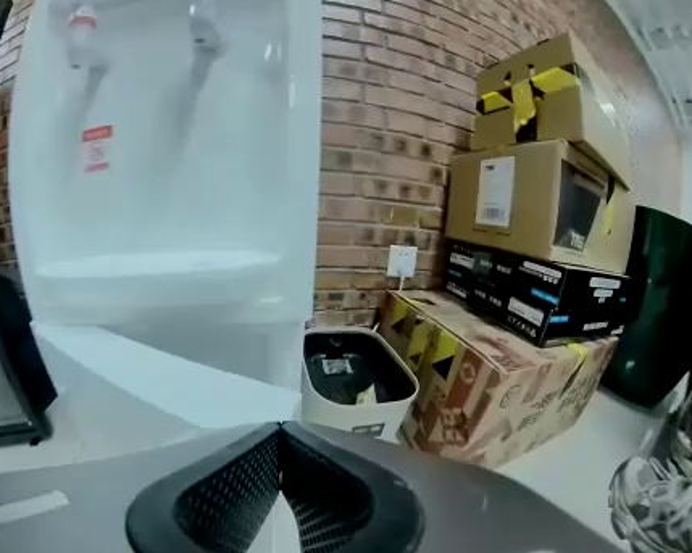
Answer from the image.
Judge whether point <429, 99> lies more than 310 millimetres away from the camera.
yes
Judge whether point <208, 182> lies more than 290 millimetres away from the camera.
no
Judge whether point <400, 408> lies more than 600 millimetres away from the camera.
no
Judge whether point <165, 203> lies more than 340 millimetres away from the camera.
no
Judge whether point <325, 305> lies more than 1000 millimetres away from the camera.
no
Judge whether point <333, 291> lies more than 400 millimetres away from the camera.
yes
